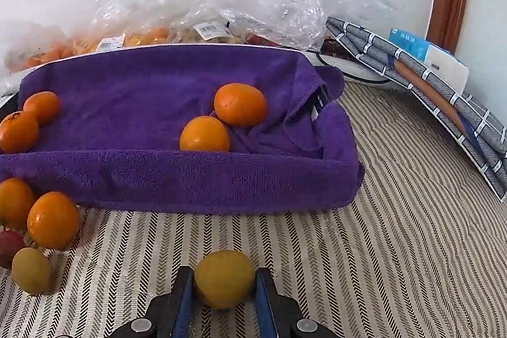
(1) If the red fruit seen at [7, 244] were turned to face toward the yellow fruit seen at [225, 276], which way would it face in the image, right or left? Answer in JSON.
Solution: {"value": "right"}
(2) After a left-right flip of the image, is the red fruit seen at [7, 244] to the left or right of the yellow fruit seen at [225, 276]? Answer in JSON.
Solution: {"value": "right"}
